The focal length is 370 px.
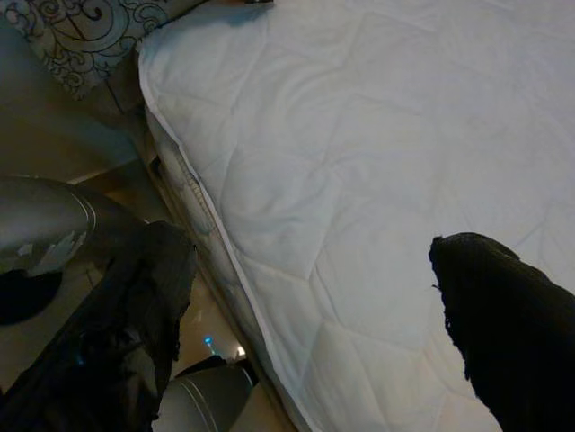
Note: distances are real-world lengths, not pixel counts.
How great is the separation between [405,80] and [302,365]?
0.300 metres

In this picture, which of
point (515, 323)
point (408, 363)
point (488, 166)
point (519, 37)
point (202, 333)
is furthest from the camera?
point (202, 333)

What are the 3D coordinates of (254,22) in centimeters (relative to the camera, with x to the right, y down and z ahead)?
(-3.2, -20.5, 38.7)

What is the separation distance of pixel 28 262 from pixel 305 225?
0.901ft

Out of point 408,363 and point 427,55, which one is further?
point 427,55

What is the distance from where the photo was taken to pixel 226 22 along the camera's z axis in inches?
15.15

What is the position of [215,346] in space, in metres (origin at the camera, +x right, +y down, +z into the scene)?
(-0.160, 0.300, 0.842)

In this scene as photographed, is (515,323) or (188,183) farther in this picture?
(188,183)

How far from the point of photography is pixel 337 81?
1.217ft

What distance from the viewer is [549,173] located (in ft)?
1.184

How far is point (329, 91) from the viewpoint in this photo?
366 millimetres

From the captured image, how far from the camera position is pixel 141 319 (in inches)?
2.75

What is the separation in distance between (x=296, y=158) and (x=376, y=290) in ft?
0.447

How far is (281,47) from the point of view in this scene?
380 millimetres

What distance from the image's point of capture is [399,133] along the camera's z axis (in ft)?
1.169

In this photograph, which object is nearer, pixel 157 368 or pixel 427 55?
pixel 157 368

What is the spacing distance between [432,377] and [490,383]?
0.236m

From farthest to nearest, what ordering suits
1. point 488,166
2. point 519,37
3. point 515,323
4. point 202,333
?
point 202,333
point 519,37
point 488,166
point 515,323

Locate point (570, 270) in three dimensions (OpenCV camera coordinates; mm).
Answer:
(255, 49, 324)

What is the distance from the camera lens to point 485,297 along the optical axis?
78 millimetres

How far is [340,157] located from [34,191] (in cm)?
29.9

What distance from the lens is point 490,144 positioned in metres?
0.365

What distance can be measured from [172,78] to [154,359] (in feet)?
1.157
